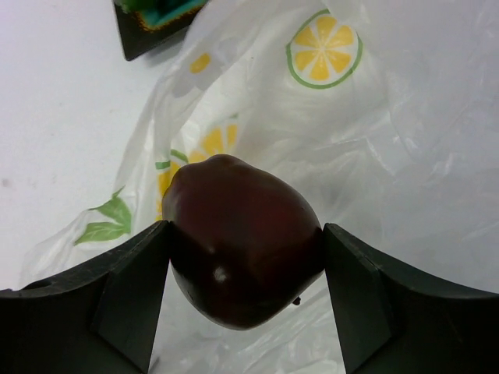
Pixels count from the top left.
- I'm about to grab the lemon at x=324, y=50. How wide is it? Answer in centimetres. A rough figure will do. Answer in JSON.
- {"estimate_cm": 6}
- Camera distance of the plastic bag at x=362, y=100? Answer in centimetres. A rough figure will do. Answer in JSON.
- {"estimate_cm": 25}
